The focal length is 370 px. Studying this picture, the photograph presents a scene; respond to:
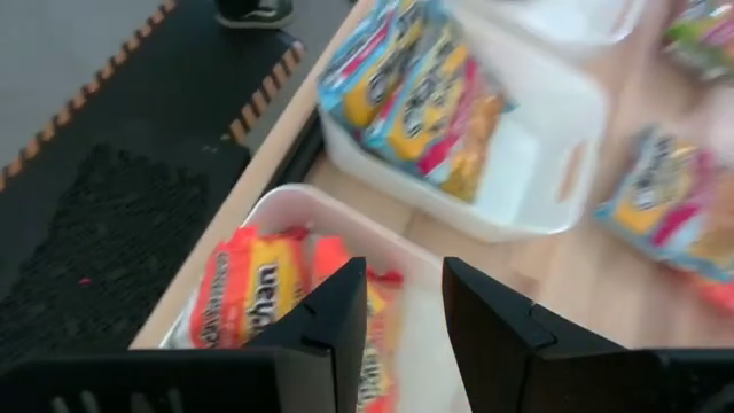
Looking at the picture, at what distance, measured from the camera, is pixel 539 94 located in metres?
0.320

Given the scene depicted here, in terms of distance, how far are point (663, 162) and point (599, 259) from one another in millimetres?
106

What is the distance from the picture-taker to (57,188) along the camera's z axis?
54.1cm

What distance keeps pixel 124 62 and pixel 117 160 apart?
0.844 meters

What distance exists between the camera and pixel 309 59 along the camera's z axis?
130.6 cm

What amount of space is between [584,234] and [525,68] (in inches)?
6.39

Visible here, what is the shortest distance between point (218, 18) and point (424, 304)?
4.458 ft

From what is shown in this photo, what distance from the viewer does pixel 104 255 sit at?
0.527 m

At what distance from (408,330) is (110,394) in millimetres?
272

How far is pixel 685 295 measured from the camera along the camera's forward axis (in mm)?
342

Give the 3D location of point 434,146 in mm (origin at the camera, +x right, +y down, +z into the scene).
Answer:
(47, -47, 276)

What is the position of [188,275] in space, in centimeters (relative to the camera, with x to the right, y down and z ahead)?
(-13.8, 5.0, 28.0)

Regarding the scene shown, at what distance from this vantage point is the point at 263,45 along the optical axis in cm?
128.0

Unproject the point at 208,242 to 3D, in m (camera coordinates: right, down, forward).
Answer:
(-0.126, 0.025, 0.287)

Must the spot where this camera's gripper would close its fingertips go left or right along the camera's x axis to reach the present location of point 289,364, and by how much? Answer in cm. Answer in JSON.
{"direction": "left", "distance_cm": 1.8}

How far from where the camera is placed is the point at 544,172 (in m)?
0.338

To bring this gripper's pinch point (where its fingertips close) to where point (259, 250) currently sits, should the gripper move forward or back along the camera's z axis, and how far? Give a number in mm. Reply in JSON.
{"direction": "forward", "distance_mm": 89}

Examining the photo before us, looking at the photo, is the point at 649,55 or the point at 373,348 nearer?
the point at 373,348

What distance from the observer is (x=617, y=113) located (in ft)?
1.294

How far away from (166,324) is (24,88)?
135.3 centimetres

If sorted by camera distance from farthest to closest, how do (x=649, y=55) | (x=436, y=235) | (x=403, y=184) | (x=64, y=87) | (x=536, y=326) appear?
(x=64, y=87) → (x=649, y=55) → (x=436, y=235) → (x=403, y=184) → (x=536, y=326)

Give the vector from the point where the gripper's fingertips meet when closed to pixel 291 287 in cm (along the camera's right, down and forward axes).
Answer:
(-5.5, 2.5, 10.1)

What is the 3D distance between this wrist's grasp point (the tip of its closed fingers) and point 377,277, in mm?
146

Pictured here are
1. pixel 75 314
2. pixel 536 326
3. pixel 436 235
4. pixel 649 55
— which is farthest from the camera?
pixel 75 314

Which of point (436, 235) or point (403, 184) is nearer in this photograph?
point (403, 184)

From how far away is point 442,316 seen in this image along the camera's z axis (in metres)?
0.298

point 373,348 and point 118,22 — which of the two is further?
point 118,22
